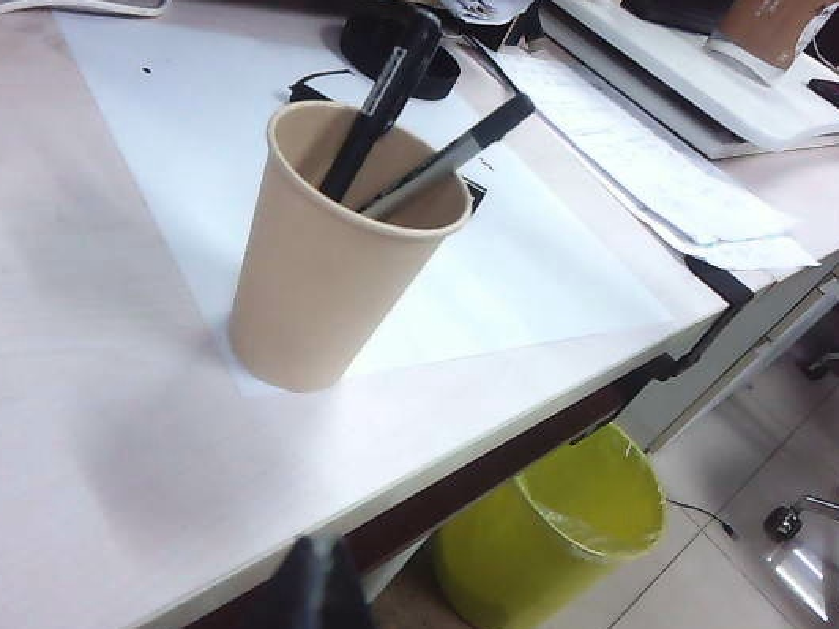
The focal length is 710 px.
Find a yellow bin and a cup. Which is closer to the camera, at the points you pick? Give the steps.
Yellow bin: pixel (555, 550), depth ~ 83.0 cm
Cup: pixel (324, 259), depth ~ 23.6 cm
Compare the depths: 23.6 < 83.0
Closer to the camera: cup
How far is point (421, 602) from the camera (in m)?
0.964
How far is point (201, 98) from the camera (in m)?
0.419
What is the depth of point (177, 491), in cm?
23.3
